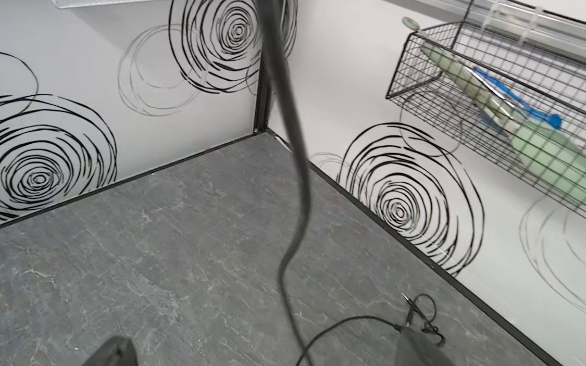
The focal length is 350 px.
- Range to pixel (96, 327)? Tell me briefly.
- Measured from the camera, pixel (96, 327) is 493 millimeters away.
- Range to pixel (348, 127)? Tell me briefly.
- Measured from the camera, pixel (348, 127) is 798 millimeters away.
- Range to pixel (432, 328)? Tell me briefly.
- Measured from the camera, pixel (432, 328) is 595 millimeters away.
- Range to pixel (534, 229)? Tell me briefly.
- Measured from the camera, pixel (534, 229) is 591 millimeters away.
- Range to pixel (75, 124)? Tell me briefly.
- Measured from the camera, pixel (75, 124) is 636 millimeters away.
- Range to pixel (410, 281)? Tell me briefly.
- Measured from the camera, pixel (410, 281) is 657 millimeters away.
